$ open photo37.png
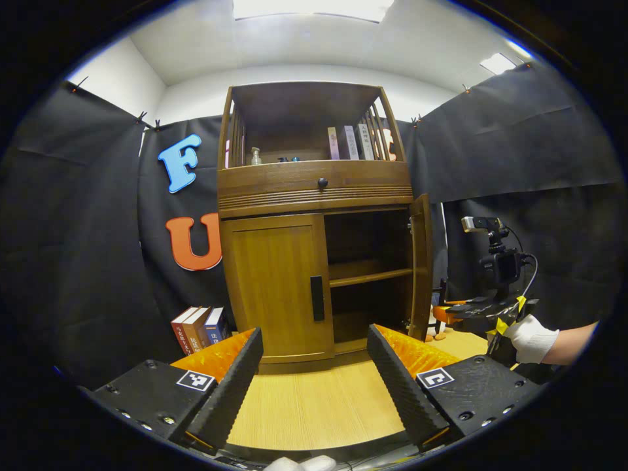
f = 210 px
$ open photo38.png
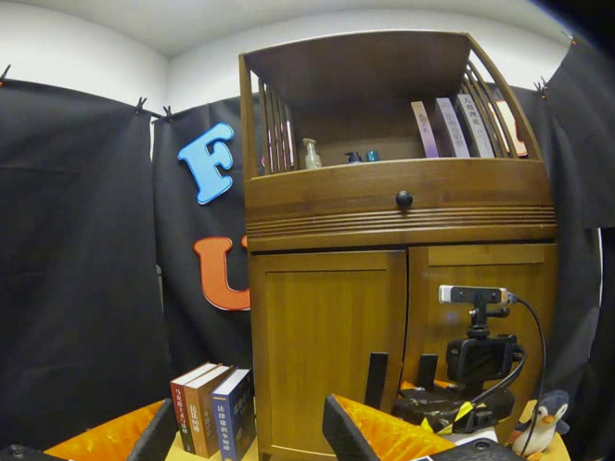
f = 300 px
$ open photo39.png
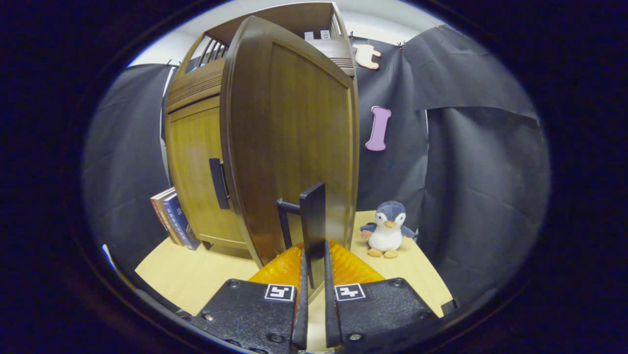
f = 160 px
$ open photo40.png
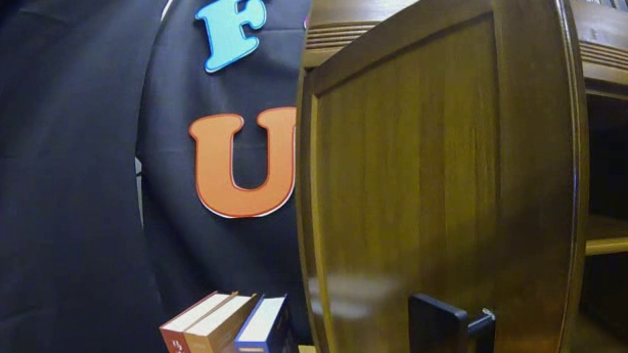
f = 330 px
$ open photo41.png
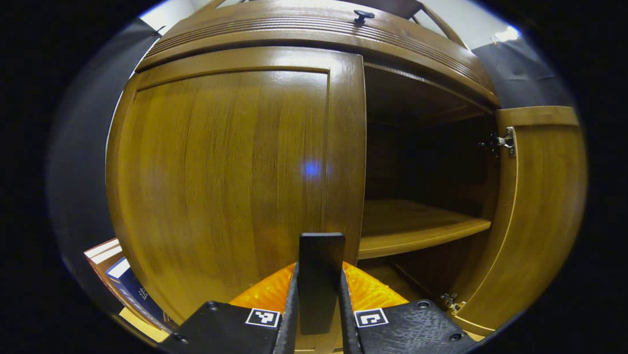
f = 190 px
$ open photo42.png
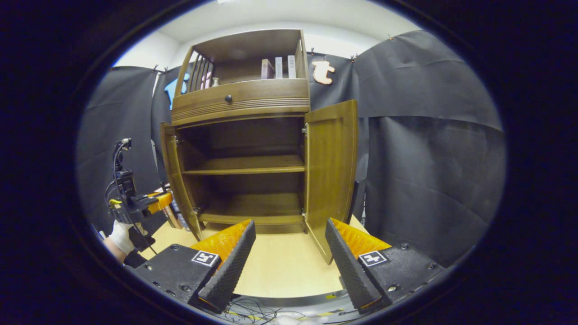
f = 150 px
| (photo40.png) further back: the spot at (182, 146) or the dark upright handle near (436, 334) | the spot at (182, 146) |
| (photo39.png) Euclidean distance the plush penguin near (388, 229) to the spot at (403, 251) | 5.9 inches |
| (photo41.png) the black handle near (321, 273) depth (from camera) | 4.4 inches |
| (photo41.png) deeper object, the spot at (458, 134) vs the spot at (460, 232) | the spot at (458, 134) |
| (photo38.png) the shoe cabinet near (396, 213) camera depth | 18.7 inches |
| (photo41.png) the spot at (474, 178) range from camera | 9.6 inches |
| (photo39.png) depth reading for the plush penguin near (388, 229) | 17.3 inches |
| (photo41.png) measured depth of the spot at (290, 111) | 5.2 inches |
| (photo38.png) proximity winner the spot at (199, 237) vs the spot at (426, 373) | the spot at (426, 373) |
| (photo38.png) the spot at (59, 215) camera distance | 26.7 inches |
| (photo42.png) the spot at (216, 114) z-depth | 17.1 inches |
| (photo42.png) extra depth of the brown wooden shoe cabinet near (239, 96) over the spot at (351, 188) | 6.8 inches |
